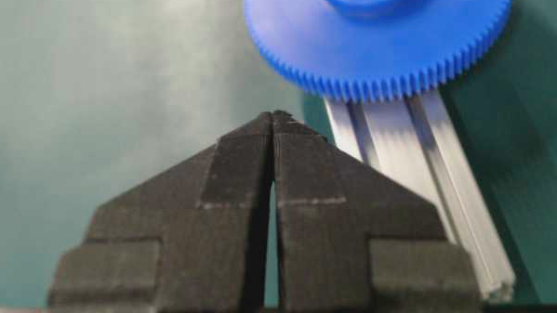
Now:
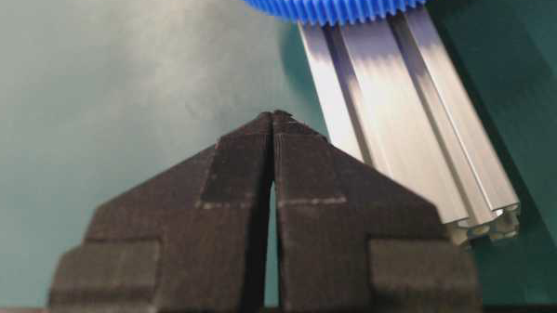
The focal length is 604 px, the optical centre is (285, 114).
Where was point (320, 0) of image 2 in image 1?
[344, 81]
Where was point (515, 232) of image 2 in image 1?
[510, 297]
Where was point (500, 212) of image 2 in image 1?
[499, 285]
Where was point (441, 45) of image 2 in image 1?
[450, 123]
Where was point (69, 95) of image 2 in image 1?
[105, 139]
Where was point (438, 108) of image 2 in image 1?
[446, 183]
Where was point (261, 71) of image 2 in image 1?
hidden
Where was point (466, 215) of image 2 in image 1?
hidden
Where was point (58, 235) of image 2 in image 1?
hidden
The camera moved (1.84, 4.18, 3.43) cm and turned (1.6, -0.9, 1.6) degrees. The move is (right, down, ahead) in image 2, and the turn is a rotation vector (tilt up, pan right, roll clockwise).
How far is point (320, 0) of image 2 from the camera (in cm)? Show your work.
In image 1: (344, 81)
Lens distortion: small
With the camera's turn undone = (344, 81) rotated by (-1.6, 0.9, -1.6) degrees = (353, 96)
Parallax in y = 96 − 0 = 96 px
Pixels from centre = 96 − 114 = -18 px
Depth = (focal length × move down − pixels from centre × move ahead) ÷ parallax = (604 × 4.18 − (-18) × 3.43) ÷ 96 = (2524.72 − (-61.74)) ÷ 96 = 2586.46 ÷ 96 = 26.9 cm
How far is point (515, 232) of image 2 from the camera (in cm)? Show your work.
In image 1: (510, 297)
Lens distortion: small
With the camera's turn undone = (510, 297) rotated by (-1.6, 0.9, -1.6) degrees = (528, 310)
Parallax in y = 310 − 232 = 78 px
Pixels from centre = 310 − 114 = 196 px
Depth = (focal length × move down − pixels from centre × move ahead) ÷ parallax = (604 × 4.18 − 196 × 3.43) ÷ 78 = (2524.72 − 672.28) ÷ 78 = 1852.44 ÷ 78 = 23.7 cm
